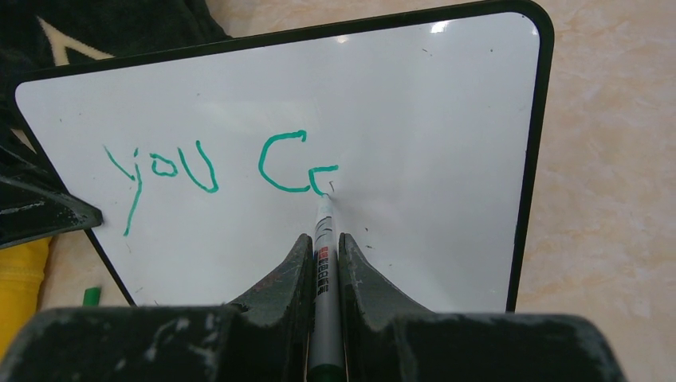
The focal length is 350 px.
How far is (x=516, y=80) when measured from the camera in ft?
0.524

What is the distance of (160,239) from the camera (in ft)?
0.801

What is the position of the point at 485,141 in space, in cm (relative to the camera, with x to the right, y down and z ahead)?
(7.6, -2.7, 17.6)

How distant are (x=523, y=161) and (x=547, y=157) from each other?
174 millimetres

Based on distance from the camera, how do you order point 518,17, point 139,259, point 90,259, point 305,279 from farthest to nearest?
point 90,259 → point 139,259 → point 518,17 → point 305,279

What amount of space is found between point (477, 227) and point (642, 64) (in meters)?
0.304

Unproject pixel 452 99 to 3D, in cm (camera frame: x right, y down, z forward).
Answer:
(5.6, -4.6, 16.8)

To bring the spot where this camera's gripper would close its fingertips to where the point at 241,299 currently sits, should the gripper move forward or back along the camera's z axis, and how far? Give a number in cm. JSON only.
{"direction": "back", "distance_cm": 7.0}

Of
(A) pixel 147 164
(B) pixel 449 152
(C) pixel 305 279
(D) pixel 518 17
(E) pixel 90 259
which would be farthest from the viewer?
(E) pixel 90 259

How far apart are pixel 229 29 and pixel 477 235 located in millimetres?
426

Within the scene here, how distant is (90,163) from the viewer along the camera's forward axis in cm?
22.0

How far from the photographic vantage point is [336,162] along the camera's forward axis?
194 mm

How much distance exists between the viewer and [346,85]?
17.2 centimetres

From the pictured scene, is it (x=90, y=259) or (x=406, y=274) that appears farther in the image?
(x=90, y=259)

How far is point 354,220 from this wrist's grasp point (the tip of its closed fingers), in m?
0.064

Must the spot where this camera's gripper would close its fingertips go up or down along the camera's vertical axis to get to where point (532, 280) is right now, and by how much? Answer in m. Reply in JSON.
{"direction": "down", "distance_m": 0.051}

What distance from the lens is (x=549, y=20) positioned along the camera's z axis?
0.146 meters

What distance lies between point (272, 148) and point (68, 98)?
0.399 feet

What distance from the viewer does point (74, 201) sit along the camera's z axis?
0.233 meters

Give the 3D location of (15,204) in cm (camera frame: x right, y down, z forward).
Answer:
(-21.7, 0.7, 22.9)

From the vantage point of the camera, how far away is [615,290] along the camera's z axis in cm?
26.8

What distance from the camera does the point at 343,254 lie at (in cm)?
11.5

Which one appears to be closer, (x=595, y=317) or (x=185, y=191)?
(x=185, y=191)

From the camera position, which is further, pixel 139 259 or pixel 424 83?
pixel 139 259

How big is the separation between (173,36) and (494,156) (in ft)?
1.191

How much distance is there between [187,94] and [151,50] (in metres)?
0.237

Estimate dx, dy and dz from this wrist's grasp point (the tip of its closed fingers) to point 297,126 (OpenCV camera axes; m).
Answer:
(-0.018, -0.056, 0.037)
